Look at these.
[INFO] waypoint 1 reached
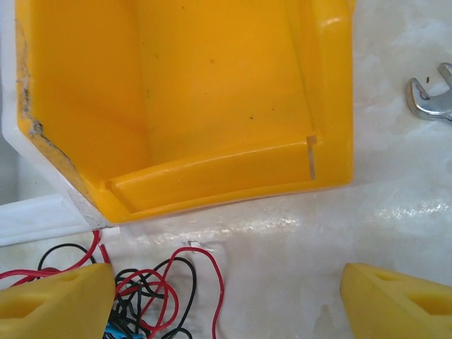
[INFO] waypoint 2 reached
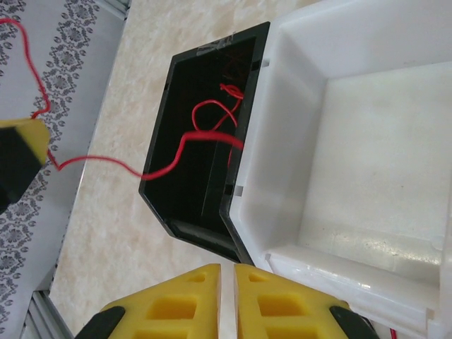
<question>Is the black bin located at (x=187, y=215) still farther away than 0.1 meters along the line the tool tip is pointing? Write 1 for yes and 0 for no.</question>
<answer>1</answer>
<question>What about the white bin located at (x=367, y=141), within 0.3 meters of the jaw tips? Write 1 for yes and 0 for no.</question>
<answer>1</answer>
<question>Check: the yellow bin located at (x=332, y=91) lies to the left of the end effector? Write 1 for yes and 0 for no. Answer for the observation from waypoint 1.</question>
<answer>0</answer>
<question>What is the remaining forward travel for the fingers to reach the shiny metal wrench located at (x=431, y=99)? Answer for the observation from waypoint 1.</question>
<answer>around 0.061 meters</answer>
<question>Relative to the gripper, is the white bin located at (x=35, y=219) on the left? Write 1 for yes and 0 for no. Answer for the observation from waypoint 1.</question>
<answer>1</answer>
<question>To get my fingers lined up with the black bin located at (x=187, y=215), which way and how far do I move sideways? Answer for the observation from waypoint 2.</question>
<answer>0.041 meters left</answer>
